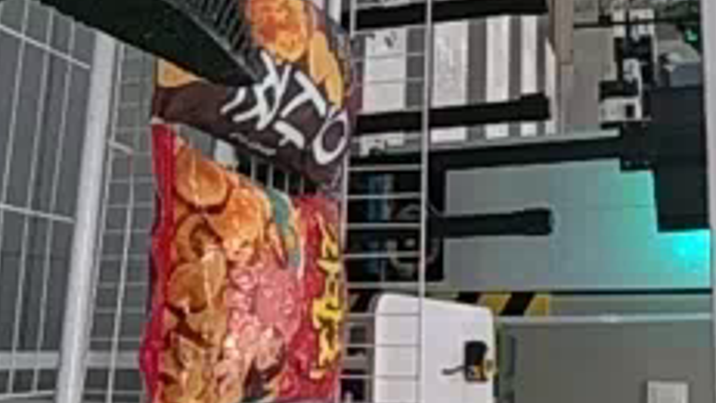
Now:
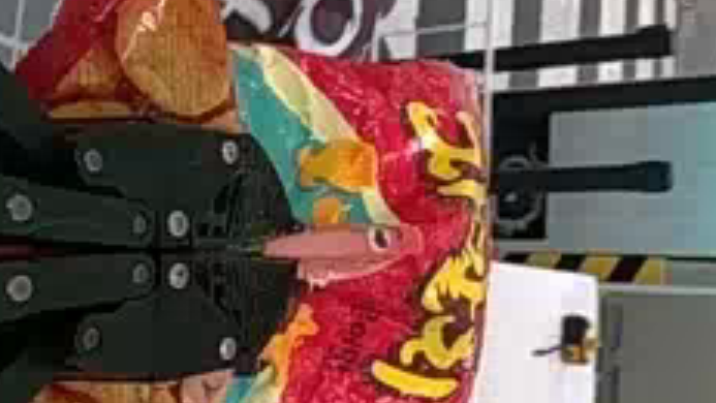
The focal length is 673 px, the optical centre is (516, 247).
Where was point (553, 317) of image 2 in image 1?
[456, 343]
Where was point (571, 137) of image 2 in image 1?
[463, 190]
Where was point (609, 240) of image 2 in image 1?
[500, 278]
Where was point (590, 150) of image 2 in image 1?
[480, 200]
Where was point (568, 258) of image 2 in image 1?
[466, 295]
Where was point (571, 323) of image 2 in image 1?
[472, 348]
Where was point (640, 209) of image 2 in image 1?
[526, 250]
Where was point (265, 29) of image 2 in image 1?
[301, 147]
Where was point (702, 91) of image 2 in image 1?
[572, 151]
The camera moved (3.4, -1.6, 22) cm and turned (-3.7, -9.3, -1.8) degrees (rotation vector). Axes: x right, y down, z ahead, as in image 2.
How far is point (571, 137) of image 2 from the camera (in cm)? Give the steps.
Same point in image 1: (463, 190)
Lens distortion: small
Without the rotation = (463, 190) rotated by (3.7, 9.3, 1.8) degrees = (575, 146)
Disparity in y = 146 - 137 = 9 px, too small to triangulate
Depth by eye: about 204.7 cm
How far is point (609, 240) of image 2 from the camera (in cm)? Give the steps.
Same point in image 1: (500, 278)
Lens distortion: small
Without the rotation = (500, 278) rotated by (3.7, 9.3, 1.8) degrees = (610, 236)
Disparity in y = 236 - 240 = -4 px, too small to triangulate
Depth by eye: about 198.6 cm
